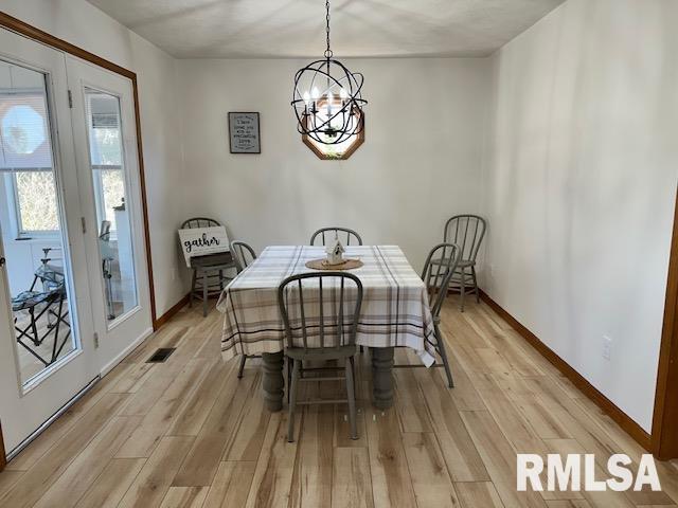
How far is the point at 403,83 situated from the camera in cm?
462

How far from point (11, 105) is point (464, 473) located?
2.87 meters

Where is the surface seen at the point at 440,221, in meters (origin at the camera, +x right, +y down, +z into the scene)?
(1.09, -0.35, 4.88)

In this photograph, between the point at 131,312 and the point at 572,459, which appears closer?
the point at 572,459

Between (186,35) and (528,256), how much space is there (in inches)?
130

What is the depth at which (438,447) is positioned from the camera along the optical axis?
2.26m

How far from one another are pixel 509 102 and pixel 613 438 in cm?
290

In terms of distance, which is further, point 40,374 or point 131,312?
point 131,312

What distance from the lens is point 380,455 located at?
220 cm

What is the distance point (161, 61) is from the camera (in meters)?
4.16

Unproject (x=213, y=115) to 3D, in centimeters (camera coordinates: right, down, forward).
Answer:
(-129, -142, 462)

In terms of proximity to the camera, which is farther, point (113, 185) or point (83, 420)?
point (113, 185)

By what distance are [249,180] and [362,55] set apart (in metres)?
1.69

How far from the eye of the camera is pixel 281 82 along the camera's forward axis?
458 centimetres

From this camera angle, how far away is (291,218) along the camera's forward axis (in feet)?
15.8

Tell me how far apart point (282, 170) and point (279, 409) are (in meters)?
2.78

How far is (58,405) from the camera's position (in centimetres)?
257

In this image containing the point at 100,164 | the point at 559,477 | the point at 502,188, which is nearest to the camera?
the point at 559,477

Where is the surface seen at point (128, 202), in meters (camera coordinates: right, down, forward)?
(-1.63, -0.40, 3.50)

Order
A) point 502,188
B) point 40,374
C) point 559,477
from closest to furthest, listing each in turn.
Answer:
1. point 559,477
2. point 40,374
3. point 502,188

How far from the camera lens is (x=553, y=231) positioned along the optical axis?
318 centimetres

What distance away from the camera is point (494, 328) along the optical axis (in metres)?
3.96

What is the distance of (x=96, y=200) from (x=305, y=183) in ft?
7.15
